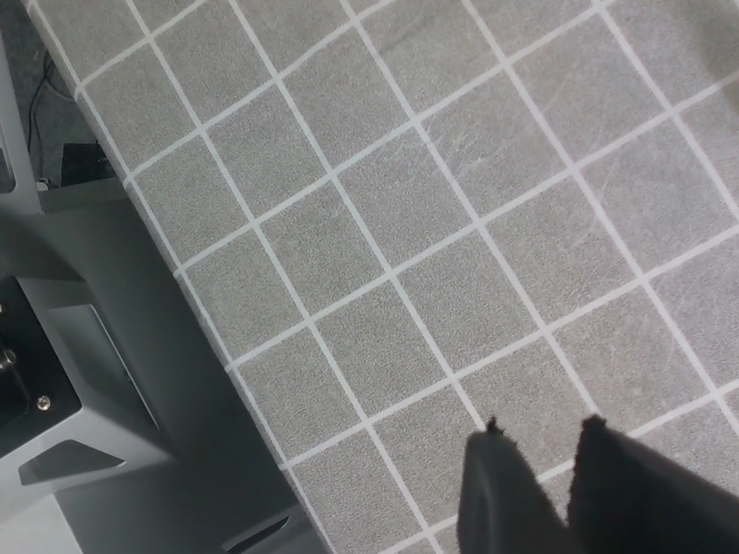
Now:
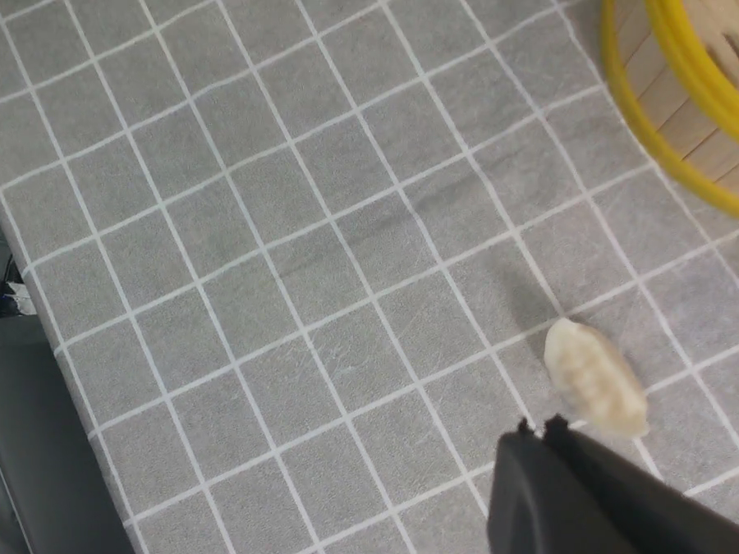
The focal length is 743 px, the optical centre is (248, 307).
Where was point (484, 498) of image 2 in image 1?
[666, 304]
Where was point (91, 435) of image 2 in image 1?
[176, 275]
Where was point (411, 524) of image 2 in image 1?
[570, 344]
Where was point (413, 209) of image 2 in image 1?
out of view
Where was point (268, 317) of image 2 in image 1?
[369, 109]
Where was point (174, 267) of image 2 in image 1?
[246, 64]
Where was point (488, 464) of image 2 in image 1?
[672, 261]
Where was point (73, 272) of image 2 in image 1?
[129, 87]
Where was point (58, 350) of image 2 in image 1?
[126, 182]
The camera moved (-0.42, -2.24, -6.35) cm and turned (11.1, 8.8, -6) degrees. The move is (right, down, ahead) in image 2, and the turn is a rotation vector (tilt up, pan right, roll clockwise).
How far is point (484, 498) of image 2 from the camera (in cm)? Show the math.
Same point in image 1: (666, 304)
Lens distortion: small
Corrected for the turn = (666, 304) rotated by (-11.1, -8.8, 6) degrees = (525, 481)
Parallax in x = 525 - 484 = 41 px
Pixels from centre = 525 - 248 = 277 px
Depth = (focal length · move right - pixels from centre · move ahead) / parallax = (743 · (-0.42) - 277 · (-6.35)) / 41 = (-312.06 - (-1758.95)) / 41 = 1446.89 / 41 = 35.3 cm
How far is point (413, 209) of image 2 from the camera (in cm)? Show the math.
Same point in image 1: out of view, so can't triangulate
Estimated depth ≈ 38.9 cm
